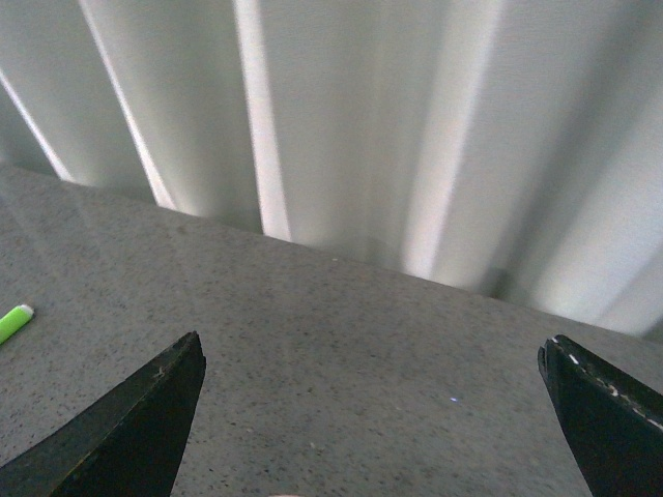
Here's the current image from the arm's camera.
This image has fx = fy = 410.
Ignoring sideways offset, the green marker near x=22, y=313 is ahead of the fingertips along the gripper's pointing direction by 212 millimetres.
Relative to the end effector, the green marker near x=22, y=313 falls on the left.
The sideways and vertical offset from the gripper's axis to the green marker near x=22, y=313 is 285 millimetres to the left and 159 millimetres down.
